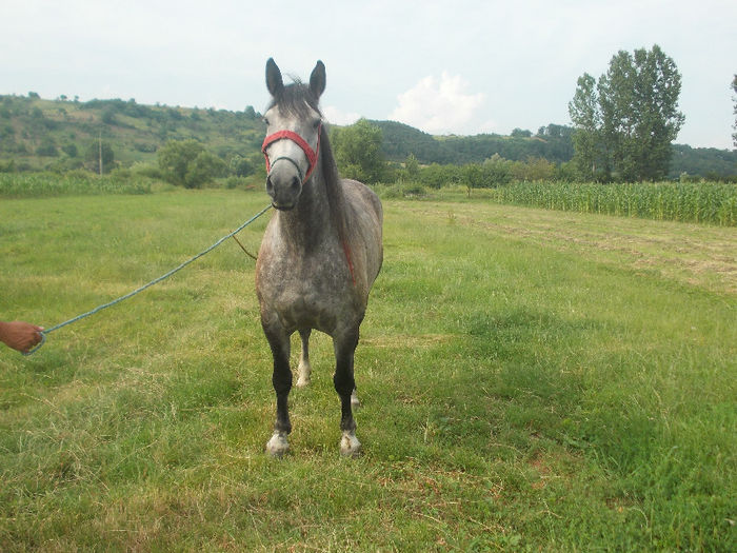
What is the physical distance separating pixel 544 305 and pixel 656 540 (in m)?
4.54

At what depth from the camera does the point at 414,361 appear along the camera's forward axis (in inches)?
186

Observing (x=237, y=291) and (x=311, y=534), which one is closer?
(x=311, y=534)

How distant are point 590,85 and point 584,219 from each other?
3577 cm

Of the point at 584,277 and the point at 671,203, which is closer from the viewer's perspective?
the point at 584,277

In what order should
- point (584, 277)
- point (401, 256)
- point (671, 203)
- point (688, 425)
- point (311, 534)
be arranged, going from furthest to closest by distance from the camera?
point (671, 203) > point (401, 256) > point (584, 277) > point (688, 425) > point (311, 534)

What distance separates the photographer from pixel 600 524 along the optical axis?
91.8 inches

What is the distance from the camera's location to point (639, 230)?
18.2 meters

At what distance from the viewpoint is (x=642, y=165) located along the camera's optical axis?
1873 inches

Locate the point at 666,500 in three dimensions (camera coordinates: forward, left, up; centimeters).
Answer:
(246, -169, -127)

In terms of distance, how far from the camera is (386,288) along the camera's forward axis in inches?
306

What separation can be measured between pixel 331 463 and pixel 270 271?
4.59ft

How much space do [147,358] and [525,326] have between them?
464cm

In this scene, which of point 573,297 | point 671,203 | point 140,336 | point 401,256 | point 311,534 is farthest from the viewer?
point 671,203

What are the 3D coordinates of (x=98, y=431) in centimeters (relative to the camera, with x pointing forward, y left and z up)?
(334, 207, -119)

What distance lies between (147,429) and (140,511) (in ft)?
3.32

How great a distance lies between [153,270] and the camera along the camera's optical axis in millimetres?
9031

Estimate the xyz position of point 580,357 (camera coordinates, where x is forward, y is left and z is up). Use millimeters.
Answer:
(4574, -2228, -851)

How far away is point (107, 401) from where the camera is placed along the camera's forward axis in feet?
12.3

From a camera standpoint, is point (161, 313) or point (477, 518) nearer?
point (477, 518)

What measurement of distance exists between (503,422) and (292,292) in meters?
2.04

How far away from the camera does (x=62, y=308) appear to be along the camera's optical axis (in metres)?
6.46

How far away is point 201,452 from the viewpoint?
3.13m
